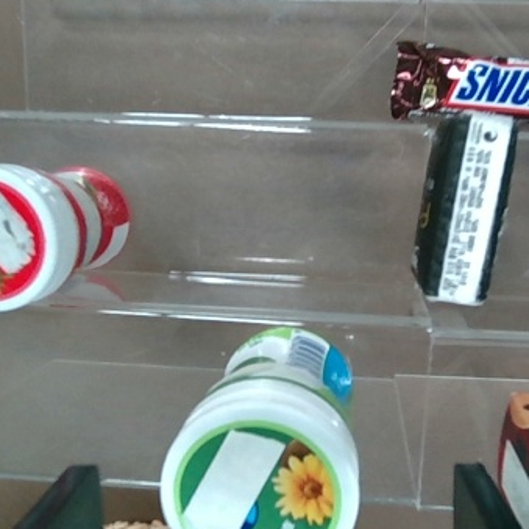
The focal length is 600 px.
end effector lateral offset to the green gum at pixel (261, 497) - left: 0.5 centimetres
